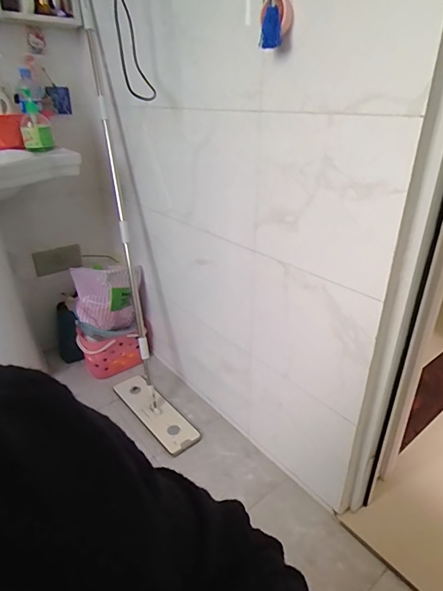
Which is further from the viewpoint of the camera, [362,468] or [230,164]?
[230,164]

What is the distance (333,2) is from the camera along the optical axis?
644 mm

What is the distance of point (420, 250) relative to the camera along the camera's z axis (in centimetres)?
65.6

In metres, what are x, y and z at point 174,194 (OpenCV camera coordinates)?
(-0.135, -0.291, 1.122)

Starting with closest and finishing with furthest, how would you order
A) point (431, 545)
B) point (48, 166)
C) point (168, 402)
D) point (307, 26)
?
point (307, 26) < point (431, 545) < point (48, 166) < point (168, 402)

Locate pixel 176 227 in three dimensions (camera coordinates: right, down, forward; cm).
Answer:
(-12.6, -19.3, 109.4)

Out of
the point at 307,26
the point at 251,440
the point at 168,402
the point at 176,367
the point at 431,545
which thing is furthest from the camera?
the point at 176,367

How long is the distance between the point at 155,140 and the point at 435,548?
47.77 inches

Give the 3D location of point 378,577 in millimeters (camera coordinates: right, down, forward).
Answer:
(333, 596, 822)

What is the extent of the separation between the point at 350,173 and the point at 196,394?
3.000 ft

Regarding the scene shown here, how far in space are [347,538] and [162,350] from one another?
2.731 feet

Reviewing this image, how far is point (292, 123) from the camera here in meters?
0.718

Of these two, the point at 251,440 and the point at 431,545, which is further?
the point at 251,440

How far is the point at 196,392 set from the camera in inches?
53.54

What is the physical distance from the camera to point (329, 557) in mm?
874

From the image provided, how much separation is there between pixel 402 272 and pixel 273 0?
0.501m

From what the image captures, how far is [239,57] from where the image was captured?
45.68 inches

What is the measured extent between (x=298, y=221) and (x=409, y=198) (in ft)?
0.671

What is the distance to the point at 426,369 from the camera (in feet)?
4.515

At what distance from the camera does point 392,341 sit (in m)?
0.728

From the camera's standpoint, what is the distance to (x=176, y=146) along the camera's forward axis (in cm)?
106.9

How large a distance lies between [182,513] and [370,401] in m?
0.600

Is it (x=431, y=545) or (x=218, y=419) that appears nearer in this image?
(x=431, y=545)
